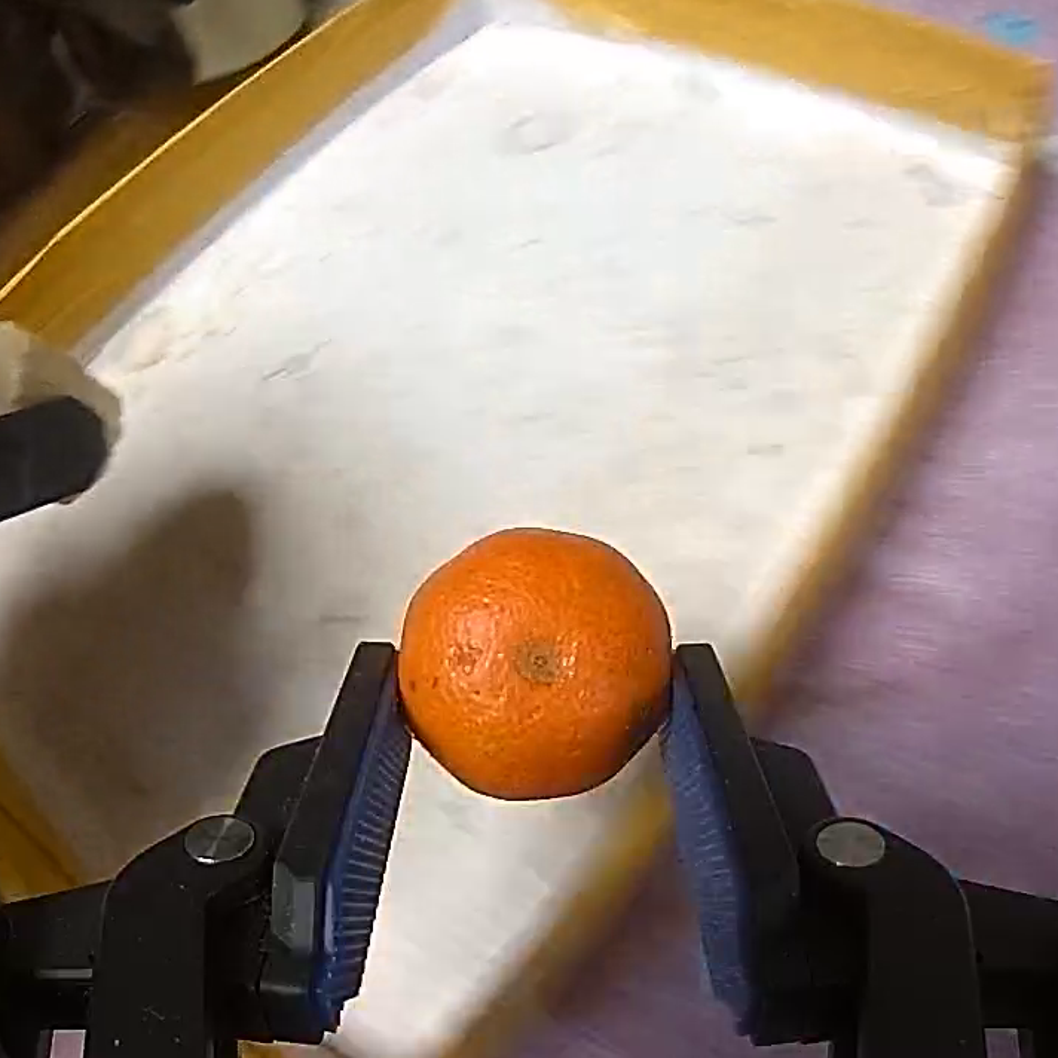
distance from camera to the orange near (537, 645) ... 4.1 in
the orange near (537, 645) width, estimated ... 1.3 in
